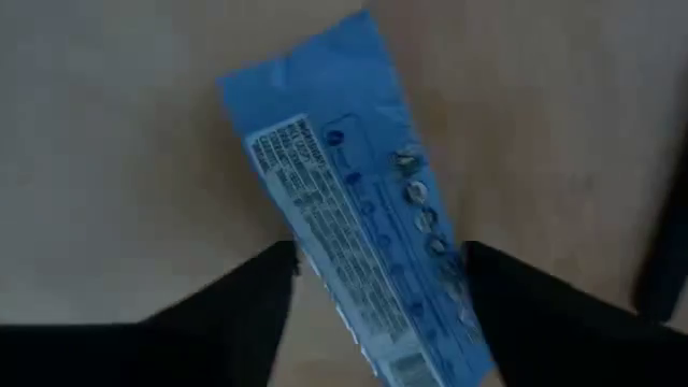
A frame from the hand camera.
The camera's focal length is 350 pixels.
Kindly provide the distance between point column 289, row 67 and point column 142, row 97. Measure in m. 0.041
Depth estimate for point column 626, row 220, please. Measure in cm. 11.5
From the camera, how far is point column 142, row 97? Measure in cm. 9.4
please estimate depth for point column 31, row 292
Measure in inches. 4.8
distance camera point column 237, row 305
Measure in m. 0.064
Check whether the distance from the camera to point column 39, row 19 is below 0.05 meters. No.
